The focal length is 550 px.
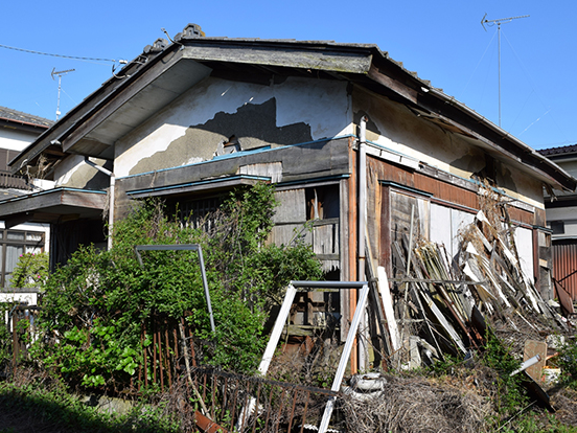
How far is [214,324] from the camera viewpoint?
18.5 ft

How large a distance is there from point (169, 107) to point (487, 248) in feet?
19.8

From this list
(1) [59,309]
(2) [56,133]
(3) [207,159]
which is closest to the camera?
(1) [59,309]

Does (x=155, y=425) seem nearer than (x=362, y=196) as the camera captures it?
Yes

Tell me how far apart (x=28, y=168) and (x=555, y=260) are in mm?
13588

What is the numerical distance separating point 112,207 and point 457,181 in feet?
19.8

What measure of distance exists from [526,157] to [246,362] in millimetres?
7826

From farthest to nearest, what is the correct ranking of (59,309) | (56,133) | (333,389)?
(56,133) > (59,309) > (333,389)

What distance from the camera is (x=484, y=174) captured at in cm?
1039

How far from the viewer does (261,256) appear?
714cm

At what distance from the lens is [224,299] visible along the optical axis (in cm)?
602

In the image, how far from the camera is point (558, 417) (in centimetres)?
592

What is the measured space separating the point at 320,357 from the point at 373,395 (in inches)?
76.6

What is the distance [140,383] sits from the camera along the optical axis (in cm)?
606

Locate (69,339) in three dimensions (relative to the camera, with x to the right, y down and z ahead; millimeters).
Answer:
(-2600, 1458, 6534)

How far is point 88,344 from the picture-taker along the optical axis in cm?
647

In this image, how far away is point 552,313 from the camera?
10.2m

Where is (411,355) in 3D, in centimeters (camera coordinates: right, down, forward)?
(159, 179, 711)

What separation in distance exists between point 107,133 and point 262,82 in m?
3.35

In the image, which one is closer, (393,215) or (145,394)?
(145,394)

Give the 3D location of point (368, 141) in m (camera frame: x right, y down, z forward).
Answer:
(1.05, -0.98, 7.23)

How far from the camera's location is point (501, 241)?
1005 centimetres
